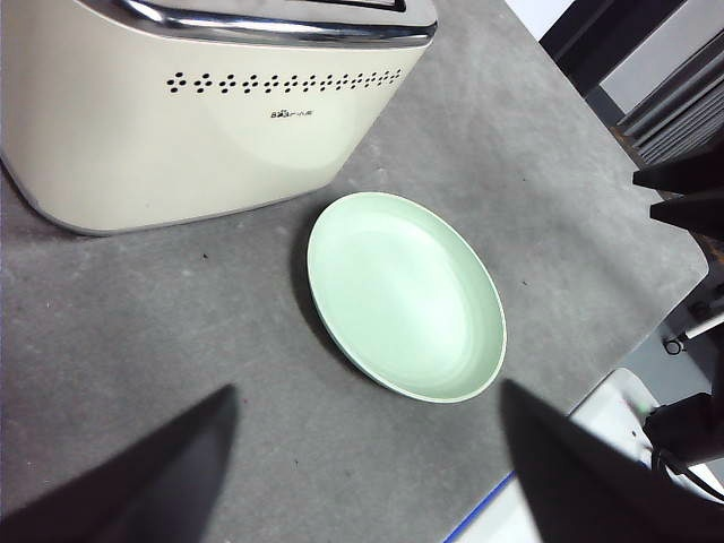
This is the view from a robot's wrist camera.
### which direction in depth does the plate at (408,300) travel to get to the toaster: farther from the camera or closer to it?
Closer.

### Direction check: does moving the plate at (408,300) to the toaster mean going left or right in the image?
Left.

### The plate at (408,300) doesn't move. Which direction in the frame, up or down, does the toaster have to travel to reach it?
Down.

